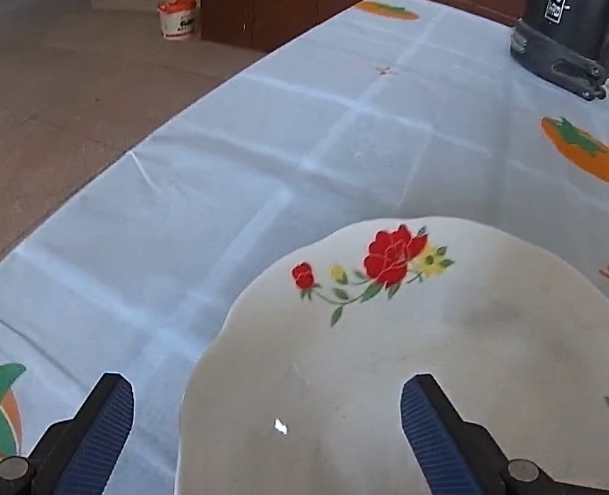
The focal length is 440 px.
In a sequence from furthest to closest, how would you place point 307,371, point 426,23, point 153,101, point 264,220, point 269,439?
point 153,101, point 426,23, point 264,220, point 307,371, point 269,439

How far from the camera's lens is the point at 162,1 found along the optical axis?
2861 millimetres

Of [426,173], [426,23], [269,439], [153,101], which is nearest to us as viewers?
[269,439]

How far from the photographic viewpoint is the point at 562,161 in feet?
0.93

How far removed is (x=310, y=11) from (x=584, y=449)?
2411mm

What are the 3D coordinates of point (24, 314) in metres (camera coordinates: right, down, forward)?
(-0.116, 0.027, 0.153)

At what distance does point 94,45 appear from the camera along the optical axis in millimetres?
2460

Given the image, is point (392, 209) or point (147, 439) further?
point (392, 209)

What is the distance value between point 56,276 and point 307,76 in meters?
0.24

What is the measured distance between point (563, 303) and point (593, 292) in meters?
0.01

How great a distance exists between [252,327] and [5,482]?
0.09 metres

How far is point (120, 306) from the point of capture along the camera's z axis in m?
0.16

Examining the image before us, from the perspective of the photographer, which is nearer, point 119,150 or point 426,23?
point 426,23

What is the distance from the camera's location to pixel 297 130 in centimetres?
26.4

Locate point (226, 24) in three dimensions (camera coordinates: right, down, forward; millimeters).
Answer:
(-450, -1368, 2393)

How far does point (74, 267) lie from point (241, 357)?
0.325 feet

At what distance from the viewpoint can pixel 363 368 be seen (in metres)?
0.15

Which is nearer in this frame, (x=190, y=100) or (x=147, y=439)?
(x=147, y=439)

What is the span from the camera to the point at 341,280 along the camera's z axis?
152 mm

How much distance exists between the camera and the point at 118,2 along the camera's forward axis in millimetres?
3018

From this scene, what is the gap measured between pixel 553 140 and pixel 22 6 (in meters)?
5.13

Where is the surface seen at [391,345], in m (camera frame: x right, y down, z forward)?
(0.032, 0.035, 0.155)

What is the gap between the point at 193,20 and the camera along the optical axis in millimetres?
2558
